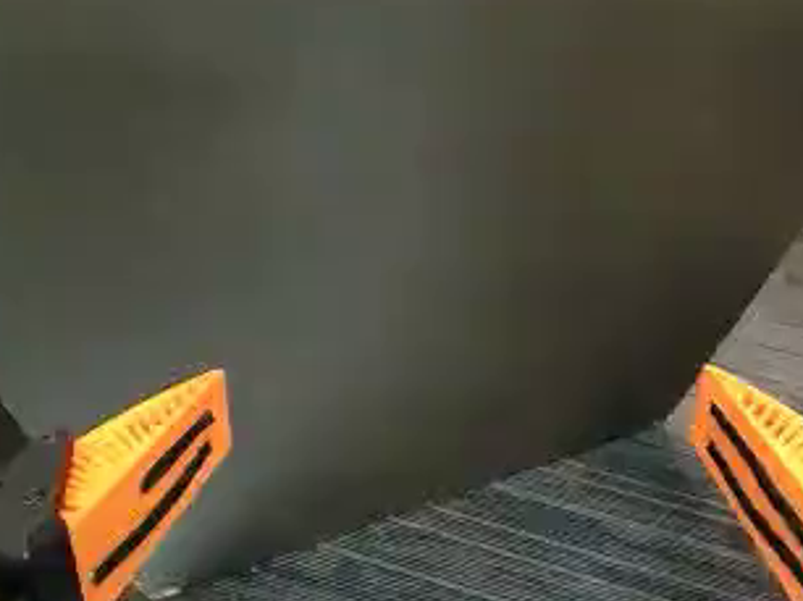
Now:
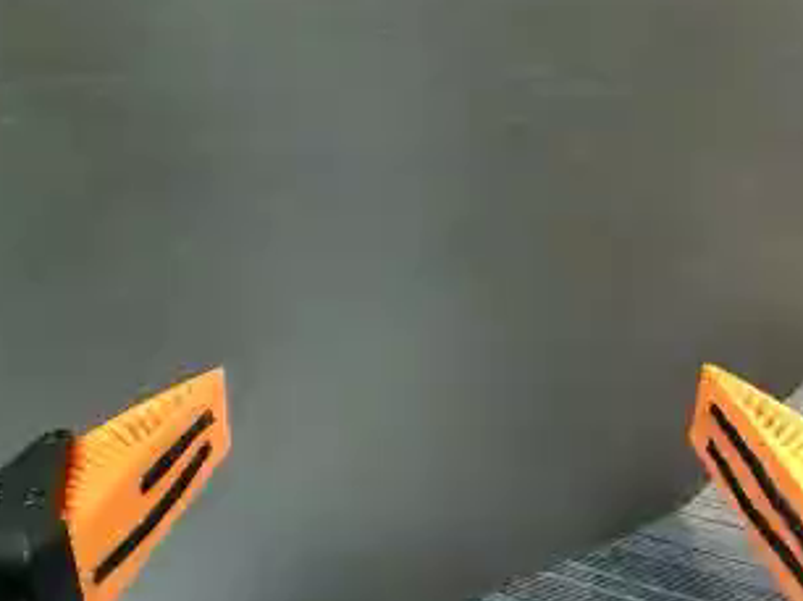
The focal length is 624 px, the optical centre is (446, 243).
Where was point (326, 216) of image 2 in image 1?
[388, 30]
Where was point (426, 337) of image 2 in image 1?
[450, 159]
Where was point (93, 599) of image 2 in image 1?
on the gripper
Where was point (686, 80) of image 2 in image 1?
out of view
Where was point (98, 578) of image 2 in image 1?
on the gripper
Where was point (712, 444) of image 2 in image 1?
on the gripper
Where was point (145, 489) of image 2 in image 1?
on the gripper
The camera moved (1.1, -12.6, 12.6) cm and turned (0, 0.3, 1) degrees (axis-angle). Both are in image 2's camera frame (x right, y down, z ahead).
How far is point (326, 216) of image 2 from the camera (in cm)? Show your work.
In image 1: (388, 30)
Lens distortion: small
With the camera's turn undone = (388, 30) rotated by (0, -0.3, -1) degrees = (381, 31)
Parallax in y = 31 - 216 = -185 px
Pixels from centre = 31 - 243 = -212 px
Depth = (focal length · move down - pixels from centre · move ahead) / parallax = (624 · (-12.6) - (-212) · 12.6) / (-185) = (-7862.4 - (-2671.2)) / (-185) = -5191.2 / (-185) = 28.1 cm
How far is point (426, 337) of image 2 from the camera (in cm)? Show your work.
In image 1: (450, 159)
Lens distortion: small
With the camera's turn undone = (450, 159) rotated by (0, -0.3, -1) degrees = (445, 159)
Parallax in y = 159 - 337 = -178 px
Pixels from centre = 159 - 243 = -84 px
Depth = (focal length · move down - pixels from centre · move ahead) / parallax = (624 · (-12.6) - (-84) · 12.6) / (-178) = (-7862.4 - (-1058.4)) / (-178) = -6804 / (-178) = 38.2 cm
